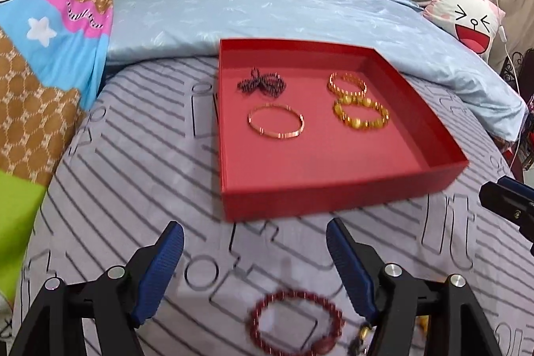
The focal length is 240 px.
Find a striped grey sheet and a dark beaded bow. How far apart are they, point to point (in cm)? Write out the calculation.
Striped grey sheet: at (139, 167), depth ≈ 21.7 cm
Dark beaded bow: at (271, 85), depth ≈ 30.1 cm
Offset across the image ≈ 16.7 cm
Depth offset = 30.1 − 21.7 = 8.4 cm
Total distance = √(offset across the image² + depth offset²) = √(16.7² + 8.4²) = 18.7 cm
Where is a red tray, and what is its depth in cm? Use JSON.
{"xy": [333, 167], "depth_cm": 22.6}
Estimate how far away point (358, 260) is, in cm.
7.9
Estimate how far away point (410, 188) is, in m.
0.180
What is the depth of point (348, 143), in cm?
24.9
